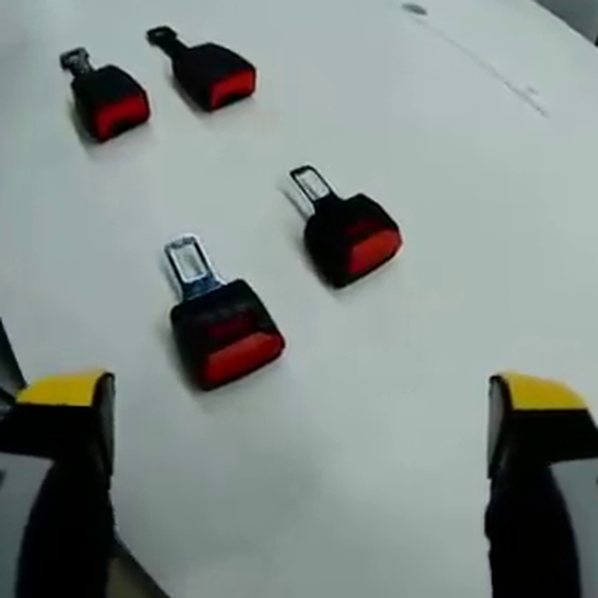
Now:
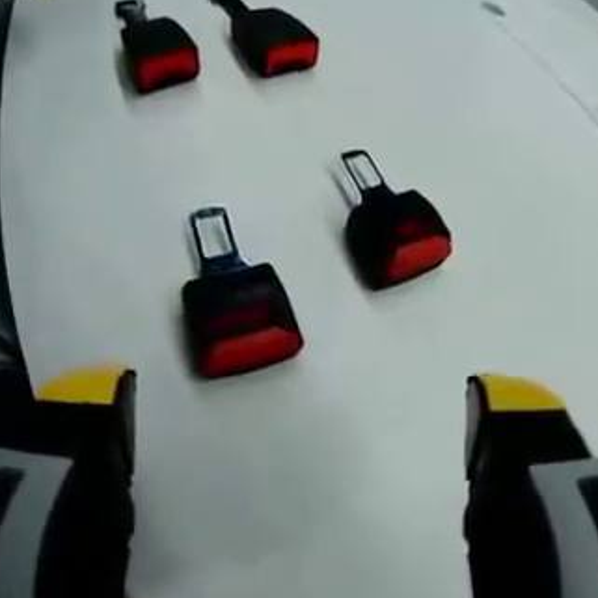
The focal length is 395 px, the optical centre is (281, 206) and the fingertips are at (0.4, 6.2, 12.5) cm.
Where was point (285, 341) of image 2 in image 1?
[269, 345]
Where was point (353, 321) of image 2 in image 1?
[322, 318]
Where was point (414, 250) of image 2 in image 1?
[367, 246]
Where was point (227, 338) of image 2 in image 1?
[217, 350]
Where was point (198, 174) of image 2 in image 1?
[161, 209]
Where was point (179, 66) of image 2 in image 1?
[131, 111]
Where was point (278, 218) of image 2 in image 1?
[242, 238]
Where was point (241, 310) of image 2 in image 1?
[225, 324]
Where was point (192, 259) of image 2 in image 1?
[173, 286]
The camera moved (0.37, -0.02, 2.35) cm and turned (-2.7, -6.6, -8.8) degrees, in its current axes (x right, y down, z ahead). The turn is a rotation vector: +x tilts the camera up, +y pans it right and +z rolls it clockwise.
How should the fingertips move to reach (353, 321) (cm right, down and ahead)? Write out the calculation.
Match in image 1: (322, 318)
Lens distortion: small
Corrected for the turn = (322, 318) rotated by (2.7, 6.6, 8.8) degrees = (351, 308)
Parallax in y = 308 - 321 = -13 px
Pixels from centre = 308 - 206 = 102 px
Depth = (focal length * move down - pixels from centre * move ahead) / parallax = (395 * (-0.02) - 102 * 2.35) / (-13) = (-7.9 - 239.7) / (-13) = -247.6 / (-13) = 19.0 cm
Right of the camera ~ 3.6 cm
Down from the camera ~ 5.8 cm
From the fingertips = (right, down, depth) - fingertips = (3.6, 5.8, 19.0) - (0.4, 6.2, 12.5) = (3.2, -0.4, 6.5) cm
Would the fingertips close on that exact spot? no
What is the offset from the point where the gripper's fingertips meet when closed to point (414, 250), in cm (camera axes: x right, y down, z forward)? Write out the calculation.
Match in image 1: (367, 246)
Lens distortion: small
Corrected for the turn = (367, 246) rotated by (2.7, 6.6, 8.8) degrees = (409, 245)
Parallax in x = 409 - 414 = -5 px, too small to triangulate
Depth by eye ~ 19.6 cm
Right of the camera ~ 6.9 cm
Down from the camera ~ 2.3 cm
From the fingertips = (right, down, depth) - fingertips = (6.9, 2.3, 19.6) - (0.4, 6.2, 12.5) = (6.5, -3.9, 7.1) cm
Would the fingertips close on that exact spot? no
